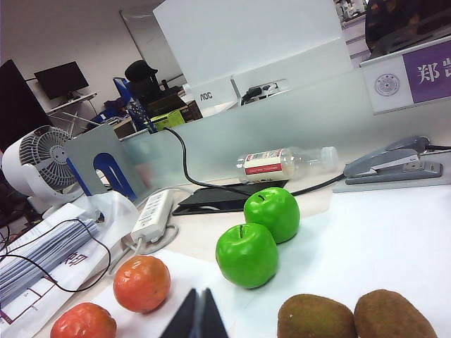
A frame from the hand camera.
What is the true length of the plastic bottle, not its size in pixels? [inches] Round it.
8 inches

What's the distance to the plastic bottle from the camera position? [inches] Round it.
24 inches

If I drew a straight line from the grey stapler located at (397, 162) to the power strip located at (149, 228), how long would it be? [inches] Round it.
18 inches

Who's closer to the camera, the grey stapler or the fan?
the grey stapler

